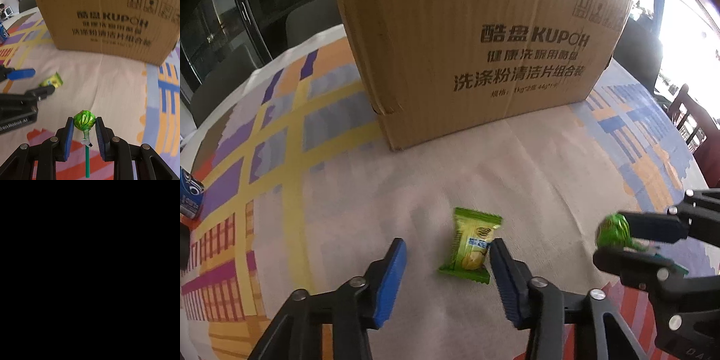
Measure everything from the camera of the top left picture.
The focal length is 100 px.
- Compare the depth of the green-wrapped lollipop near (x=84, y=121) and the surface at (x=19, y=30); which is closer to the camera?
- the green-wrapped lollipop near (x=84, y=121)
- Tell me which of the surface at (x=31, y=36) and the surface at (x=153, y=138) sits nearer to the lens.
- the surface at (x=153, y=138)
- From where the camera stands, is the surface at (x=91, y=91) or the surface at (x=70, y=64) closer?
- the surface at (x=91, y=91)
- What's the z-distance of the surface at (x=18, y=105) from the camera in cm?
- 9.1cm
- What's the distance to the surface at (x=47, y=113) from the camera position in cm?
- 15.6cm
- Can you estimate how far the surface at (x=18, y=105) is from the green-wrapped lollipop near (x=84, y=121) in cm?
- 7.6cm
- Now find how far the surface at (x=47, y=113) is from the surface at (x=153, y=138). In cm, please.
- 17.8cm
